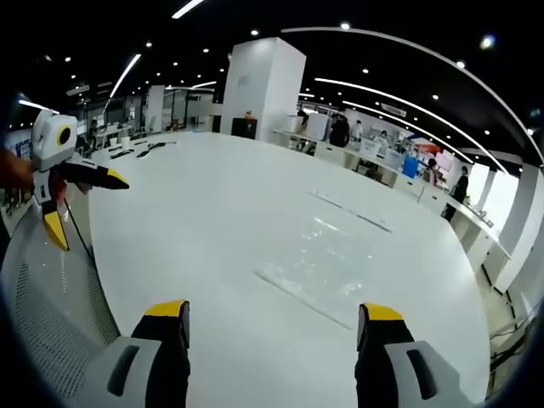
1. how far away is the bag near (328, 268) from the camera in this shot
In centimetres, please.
29.8
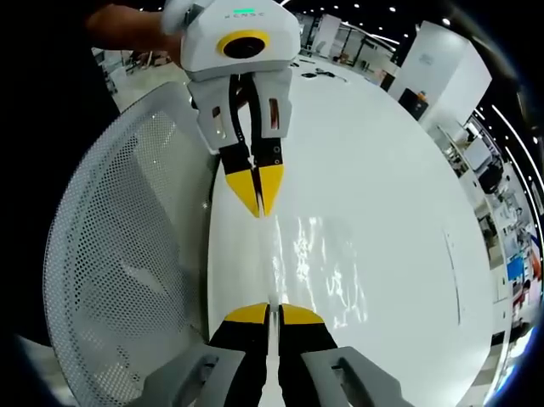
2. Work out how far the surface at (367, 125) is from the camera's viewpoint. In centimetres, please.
49.5
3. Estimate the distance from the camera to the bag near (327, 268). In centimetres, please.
23.9
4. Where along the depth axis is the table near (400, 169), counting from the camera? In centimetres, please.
40.7
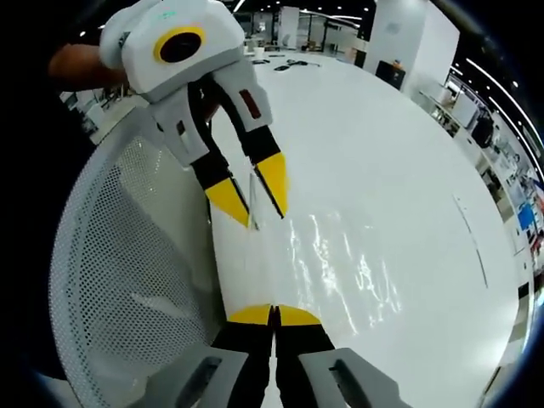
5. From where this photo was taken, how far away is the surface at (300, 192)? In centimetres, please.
26.5
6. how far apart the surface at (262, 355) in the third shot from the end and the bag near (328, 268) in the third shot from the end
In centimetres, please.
18.8
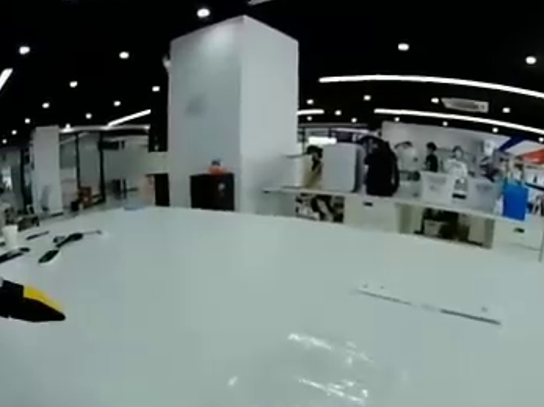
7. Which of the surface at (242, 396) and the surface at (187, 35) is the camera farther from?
surface at (187, 35)
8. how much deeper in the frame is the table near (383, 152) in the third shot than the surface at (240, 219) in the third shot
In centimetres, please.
20.4
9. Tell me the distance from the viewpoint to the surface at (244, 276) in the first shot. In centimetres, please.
25.8
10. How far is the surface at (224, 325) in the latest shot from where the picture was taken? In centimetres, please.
46.0
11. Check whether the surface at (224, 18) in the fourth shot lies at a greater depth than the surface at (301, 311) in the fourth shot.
Yes
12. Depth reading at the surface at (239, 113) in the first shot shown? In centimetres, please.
259.0
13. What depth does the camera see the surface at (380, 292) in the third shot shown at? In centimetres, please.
19.4
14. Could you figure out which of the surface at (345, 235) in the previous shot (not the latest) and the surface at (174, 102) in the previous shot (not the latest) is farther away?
surface at (345, 235) in the previous shot (not the latest)
